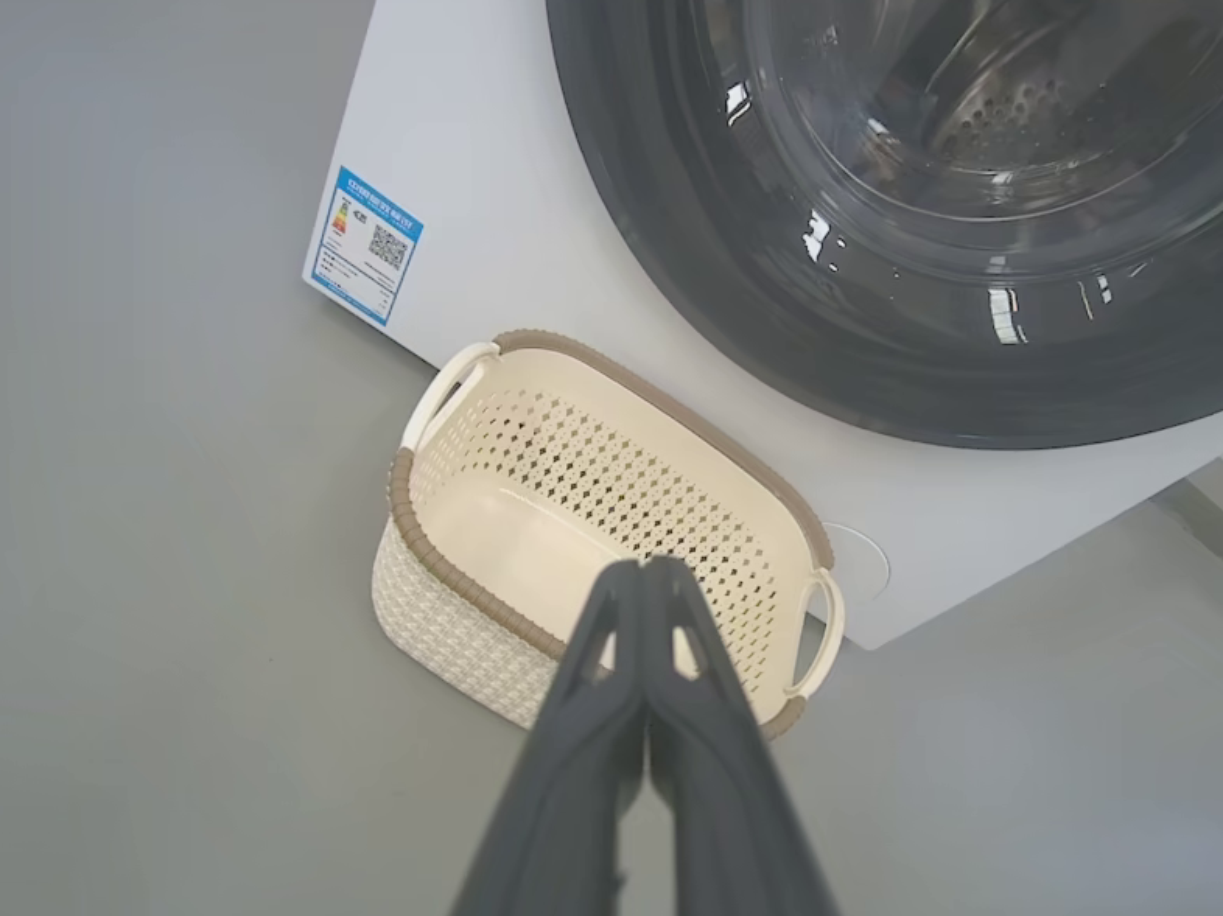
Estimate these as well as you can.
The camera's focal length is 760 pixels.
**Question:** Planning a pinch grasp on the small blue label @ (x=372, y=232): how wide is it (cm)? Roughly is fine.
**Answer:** 7 centimetres

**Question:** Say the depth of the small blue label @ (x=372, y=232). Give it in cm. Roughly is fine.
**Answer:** 51 centimetres

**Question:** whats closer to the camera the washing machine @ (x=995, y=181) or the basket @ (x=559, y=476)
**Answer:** the washing machine

